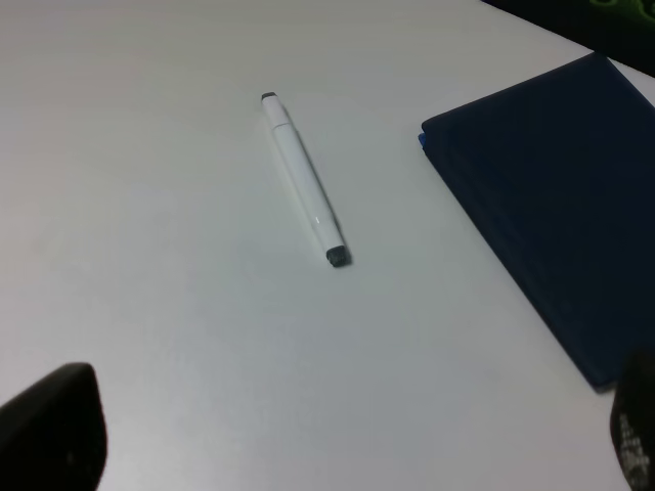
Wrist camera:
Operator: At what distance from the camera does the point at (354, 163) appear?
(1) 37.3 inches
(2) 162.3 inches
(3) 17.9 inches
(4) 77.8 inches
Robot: 3
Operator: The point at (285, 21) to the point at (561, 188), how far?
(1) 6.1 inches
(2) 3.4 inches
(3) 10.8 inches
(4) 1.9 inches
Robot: 3
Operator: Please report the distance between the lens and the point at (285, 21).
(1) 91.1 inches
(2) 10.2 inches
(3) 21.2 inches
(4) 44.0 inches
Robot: 3
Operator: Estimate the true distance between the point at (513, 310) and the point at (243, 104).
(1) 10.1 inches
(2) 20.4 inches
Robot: 1
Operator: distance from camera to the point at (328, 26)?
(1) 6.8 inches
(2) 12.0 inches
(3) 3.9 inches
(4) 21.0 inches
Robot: 4
